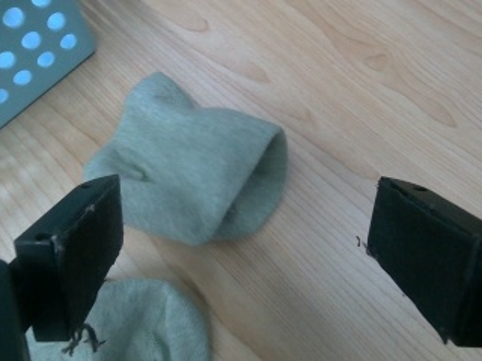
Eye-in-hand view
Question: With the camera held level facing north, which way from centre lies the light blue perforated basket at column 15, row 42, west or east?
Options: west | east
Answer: west

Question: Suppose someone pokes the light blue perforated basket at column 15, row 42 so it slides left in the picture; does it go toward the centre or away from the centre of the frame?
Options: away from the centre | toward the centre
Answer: away from the centre

